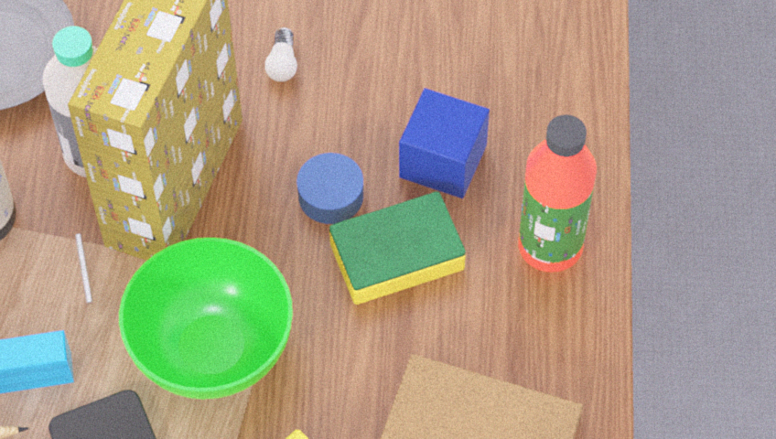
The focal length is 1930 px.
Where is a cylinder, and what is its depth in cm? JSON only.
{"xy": [330, 187], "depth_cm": 159.6}
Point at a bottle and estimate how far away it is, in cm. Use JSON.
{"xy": [557, 197], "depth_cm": 148.0}
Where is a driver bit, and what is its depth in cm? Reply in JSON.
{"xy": [83, 269], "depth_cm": 157.7}
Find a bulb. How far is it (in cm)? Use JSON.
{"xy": [282, 57], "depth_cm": 165.8}
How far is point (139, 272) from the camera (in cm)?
151.5
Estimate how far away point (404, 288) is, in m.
1.572
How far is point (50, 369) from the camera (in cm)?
150.5
